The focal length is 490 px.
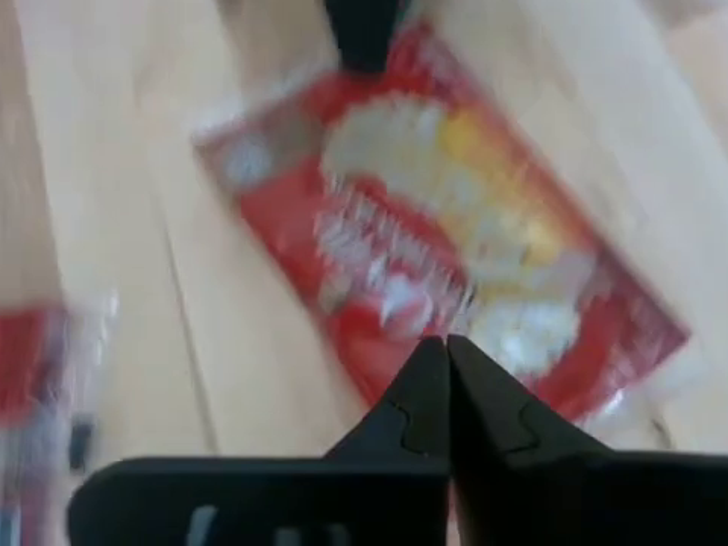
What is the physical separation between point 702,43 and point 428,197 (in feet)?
0.450

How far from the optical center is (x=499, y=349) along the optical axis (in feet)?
0.567

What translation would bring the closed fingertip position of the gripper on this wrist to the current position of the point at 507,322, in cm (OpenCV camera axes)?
(3.6, -0.1, 6.7)

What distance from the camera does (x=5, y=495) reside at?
16.9 cm

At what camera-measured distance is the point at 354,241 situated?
0.618 feet

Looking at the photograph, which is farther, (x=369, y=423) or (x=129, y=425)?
(x=129, y=425)

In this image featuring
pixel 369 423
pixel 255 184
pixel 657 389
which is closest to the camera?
pixel 369 423

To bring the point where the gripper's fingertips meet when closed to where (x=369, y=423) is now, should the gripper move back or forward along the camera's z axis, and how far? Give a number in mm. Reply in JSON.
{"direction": "back", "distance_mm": 42}

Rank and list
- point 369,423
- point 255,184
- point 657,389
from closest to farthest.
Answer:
point 369,423
point 657,389
point 255,184

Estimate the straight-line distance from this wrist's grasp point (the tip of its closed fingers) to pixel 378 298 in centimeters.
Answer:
7.4

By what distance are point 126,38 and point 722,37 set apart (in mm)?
260

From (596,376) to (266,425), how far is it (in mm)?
117

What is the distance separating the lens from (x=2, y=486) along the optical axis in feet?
0.558

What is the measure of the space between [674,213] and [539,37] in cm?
9.3

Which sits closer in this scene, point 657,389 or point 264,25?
point 657,389

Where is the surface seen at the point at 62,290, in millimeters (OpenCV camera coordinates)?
(-115, 7, 193)

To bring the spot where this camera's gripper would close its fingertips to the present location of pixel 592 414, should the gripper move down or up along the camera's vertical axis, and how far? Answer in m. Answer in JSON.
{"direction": "down", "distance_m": 0.029}

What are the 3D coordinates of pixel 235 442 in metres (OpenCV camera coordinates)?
(-0.044, 0.059, 0.172)

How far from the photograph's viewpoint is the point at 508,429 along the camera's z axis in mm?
64

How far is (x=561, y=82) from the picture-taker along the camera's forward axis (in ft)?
0.657

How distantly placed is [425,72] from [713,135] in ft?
0.390

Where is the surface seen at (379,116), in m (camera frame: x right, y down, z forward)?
(0.007, -0.065, 0.202)

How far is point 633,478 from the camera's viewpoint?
33 mm

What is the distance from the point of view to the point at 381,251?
18.7cm

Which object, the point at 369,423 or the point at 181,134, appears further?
the point at 181,134

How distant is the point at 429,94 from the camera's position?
0.666 feet

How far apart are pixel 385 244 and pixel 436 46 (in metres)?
0.092
